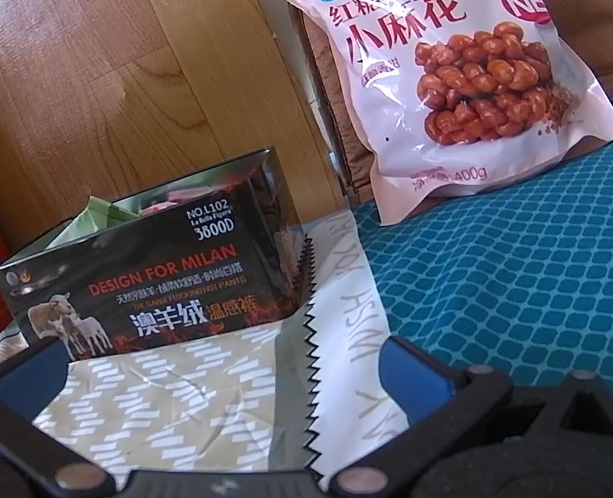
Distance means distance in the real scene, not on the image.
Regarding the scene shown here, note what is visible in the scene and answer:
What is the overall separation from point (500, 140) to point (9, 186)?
44.3 cm

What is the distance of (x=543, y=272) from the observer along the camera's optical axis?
0.205 metres

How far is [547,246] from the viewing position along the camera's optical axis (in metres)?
0.220

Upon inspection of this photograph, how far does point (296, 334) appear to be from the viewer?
231mm

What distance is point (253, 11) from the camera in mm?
354

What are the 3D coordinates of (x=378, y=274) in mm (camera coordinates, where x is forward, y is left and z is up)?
(265, -41, -14)

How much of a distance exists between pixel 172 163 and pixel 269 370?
27.0cm

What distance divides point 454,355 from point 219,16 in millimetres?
319

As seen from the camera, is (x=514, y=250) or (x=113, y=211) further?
(x=113, y=211)

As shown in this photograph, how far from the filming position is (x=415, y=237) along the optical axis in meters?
0.280

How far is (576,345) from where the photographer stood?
0.160 meters

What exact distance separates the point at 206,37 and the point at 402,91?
0.569 feet

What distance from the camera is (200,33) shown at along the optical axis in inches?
14.16

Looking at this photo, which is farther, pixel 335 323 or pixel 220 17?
pixel 220 17

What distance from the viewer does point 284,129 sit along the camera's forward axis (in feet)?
1.359

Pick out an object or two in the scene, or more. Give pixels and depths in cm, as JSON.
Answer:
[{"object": "teal quilt", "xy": [585, 278], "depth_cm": 18.8}, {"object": "black open-topped box", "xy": [157, 278], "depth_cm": 25.5}]

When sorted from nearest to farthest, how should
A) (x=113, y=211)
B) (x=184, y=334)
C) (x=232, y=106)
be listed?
1. (x=184, y=334)
2. (x=113, y=211)
3. (x=232, y=106)

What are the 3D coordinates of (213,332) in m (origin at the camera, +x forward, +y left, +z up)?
(0.267, 0.052, -0.049)
